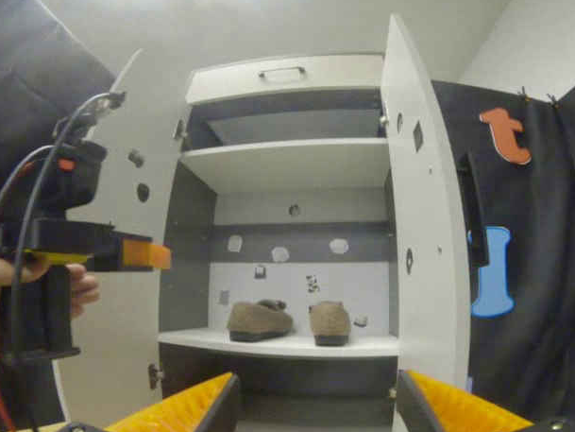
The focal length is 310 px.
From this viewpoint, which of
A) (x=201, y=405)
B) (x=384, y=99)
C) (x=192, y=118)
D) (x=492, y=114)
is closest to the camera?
(x=201, y=405)

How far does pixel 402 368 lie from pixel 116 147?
24.57 inches

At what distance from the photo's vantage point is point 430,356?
0.270m

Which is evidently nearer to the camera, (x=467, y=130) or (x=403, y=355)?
(x=403, y=355)

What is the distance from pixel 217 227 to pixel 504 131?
106.9 cm

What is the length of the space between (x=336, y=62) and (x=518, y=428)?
83.2 centimetres

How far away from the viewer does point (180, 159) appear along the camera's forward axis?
2.287 feet

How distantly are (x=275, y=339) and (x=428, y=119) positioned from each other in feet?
1.752

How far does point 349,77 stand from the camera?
66.3 cm

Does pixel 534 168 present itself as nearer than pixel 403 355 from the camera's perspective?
No

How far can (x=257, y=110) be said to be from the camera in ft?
2.466

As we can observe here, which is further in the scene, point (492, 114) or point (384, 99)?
point (492, 114)

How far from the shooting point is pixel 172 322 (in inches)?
24.03

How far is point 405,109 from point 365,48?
6.263 ft

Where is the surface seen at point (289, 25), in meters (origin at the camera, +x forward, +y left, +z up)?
(1.663, 0.028, 1.472)

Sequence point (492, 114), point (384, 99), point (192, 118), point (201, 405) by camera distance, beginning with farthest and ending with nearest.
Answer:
point (492, 114)
point (192, 118)
point (384, 99)
point (201, 405)

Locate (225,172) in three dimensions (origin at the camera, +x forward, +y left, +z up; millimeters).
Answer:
(781, 165, 132)

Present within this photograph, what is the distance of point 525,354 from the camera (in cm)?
64.9

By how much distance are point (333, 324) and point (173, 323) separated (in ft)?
1.221

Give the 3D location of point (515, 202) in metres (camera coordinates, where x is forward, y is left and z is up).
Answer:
(0.789, -0.738, 0.076)

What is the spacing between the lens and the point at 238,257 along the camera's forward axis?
841 millimetres

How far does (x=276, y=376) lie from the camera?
687 millimetres

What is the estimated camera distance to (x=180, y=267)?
683mm
